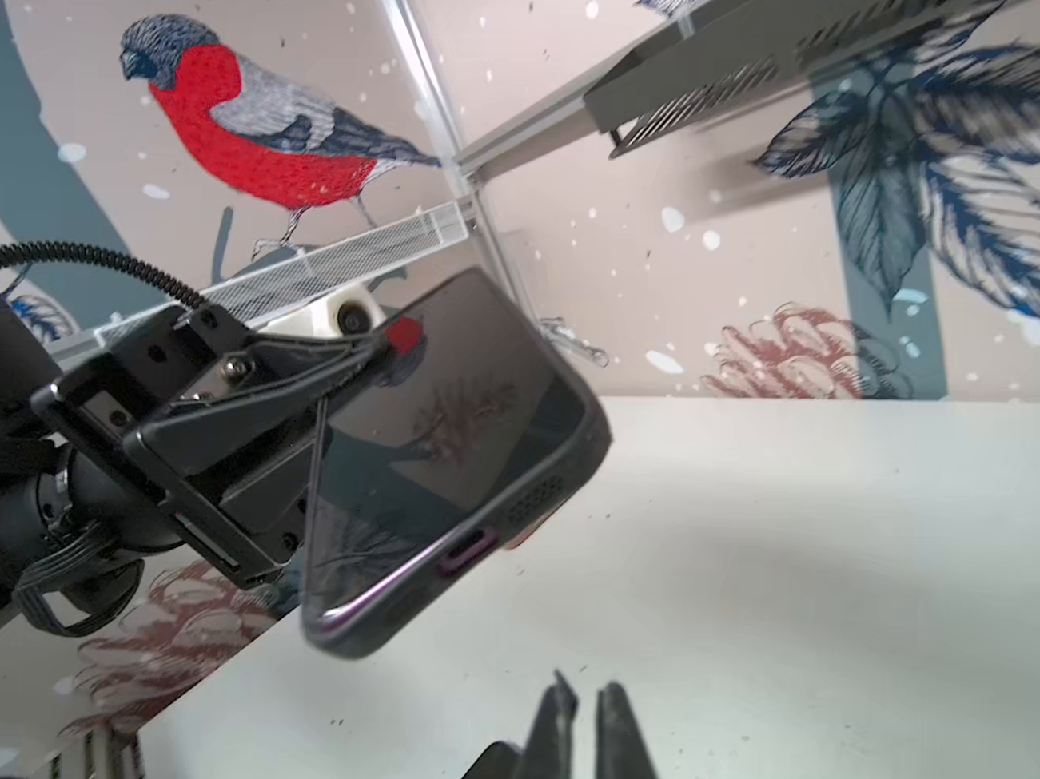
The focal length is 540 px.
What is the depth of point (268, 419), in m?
0.189
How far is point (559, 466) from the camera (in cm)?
10.3
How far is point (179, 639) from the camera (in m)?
0.660
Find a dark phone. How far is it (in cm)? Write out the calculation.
Location: (476, 435)
Opposite edges: (307, 544), (554, 351)
Span in pixels = sqrt((554 - 307)**2 + (544 - 351)**2) = 313 px
Real span ~ 7.1 cm
Distance from the camera = focal length * real span / span in pixels = 540 * 7.1 / 313 = 12.2 cm
